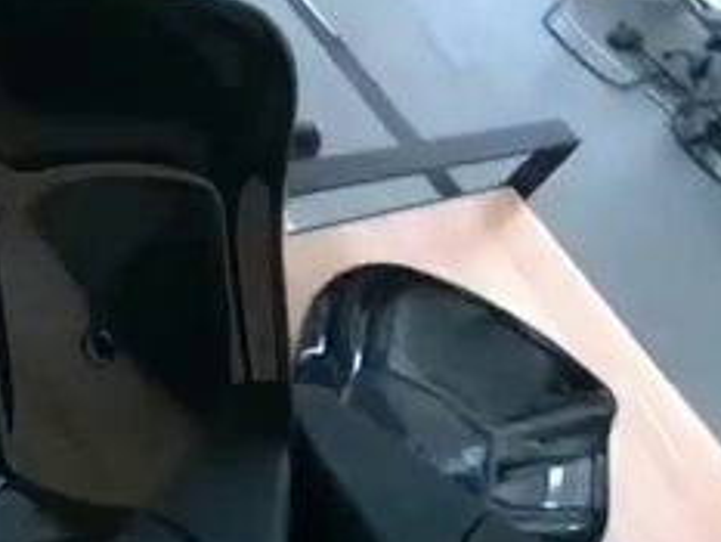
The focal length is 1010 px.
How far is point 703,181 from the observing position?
2861 mm

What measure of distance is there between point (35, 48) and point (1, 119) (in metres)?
0.011

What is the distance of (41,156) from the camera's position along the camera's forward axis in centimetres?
11.7

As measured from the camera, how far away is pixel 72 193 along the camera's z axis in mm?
118

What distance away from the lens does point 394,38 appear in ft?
8.491

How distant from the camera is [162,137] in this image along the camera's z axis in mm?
113

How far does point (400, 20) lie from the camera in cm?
267.3

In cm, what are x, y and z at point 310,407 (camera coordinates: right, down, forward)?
(-0.5, 1.4, 10.1)

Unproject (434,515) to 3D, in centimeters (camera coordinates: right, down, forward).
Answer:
(0.5, 1.8, 7.6)

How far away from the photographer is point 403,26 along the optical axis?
8.706 ft

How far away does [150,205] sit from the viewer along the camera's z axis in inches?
4.57

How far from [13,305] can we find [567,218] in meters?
2.323

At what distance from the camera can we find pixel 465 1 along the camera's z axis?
115.31 inches

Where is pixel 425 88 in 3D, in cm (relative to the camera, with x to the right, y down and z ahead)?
(14.4, -44.0, 248.6)
